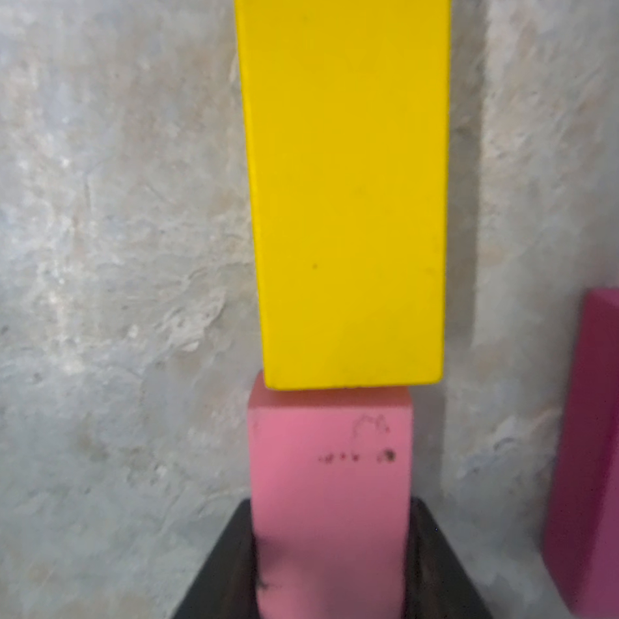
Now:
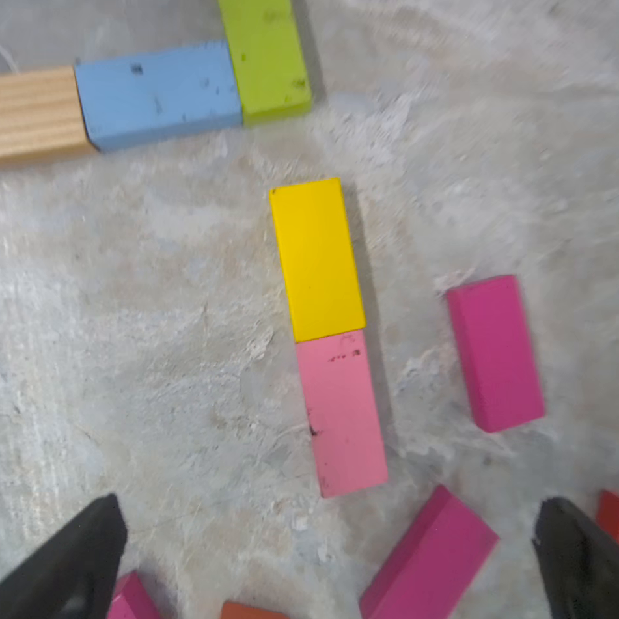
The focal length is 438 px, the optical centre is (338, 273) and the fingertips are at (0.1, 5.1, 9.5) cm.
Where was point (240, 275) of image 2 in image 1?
[162, 156]
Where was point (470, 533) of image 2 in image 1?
out of view
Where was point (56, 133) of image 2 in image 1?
out of view
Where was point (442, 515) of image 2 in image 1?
out of view
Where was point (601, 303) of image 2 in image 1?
out of view
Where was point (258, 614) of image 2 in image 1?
out of view
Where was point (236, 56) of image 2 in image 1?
out of view
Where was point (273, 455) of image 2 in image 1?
[195, 526]
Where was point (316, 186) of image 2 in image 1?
out of view
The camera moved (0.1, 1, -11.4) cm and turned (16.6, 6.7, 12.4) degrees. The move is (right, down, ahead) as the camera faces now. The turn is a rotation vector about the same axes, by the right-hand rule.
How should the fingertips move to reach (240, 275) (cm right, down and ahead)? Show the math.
Match in image 1: (162, 156)
Lens distortion: small
Without the rotation = (162, 156) rotated by (-16.6, -6.7, -12.4) degrees = (96, 329)
Disparity in x = 96 − 240 = -144 px
Pixels from centre = 96 − 338 = -242 px
Depth = (focal length × move right − pixels from centre × move ahead) ÷ disparity = (438 × 0.1 − (-242) × (-11.4)) ÷ (-144) = (43.8 − 2758.8) ÷ (-144) = -2715 ÷ (-144) = 18.9 cm
Right of the camera = (x − centre x) × depth ÷ focal length = (240 − 338) × 18.9 ÷ 438 = -4.2 cm
Down from the camera = (y − centre y) × depth ÷ focal length = (275 − 273) × 18.9 ÷ 438 = 0.1 cm
From the fingertips = (right, down, depth) − fingertips = (-4.2, 0.1, 18.9) − (0.1, 5.1, 9.5) = (-4.3, -5.0, 9.4) cm
Would the fingertips close on that exact spot? no
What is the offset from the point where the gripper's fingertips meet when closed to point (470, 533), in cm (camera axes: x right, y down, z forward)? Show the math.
Match in image 1: out of view, so can't triangulate
Estimated depth ≈ 18.1 cm
Right of the camera ≈ 5.5 cm
Down from the camera ≈ 10.0 cm
From the fingertips = (right, down, depth) − fingertips = (5.5, 10.0, 18.1) − (0.1, 5.1, 9.5) = (5.4, 4.9, 8.6) cm
Would the fingertips close on that exact spot? no
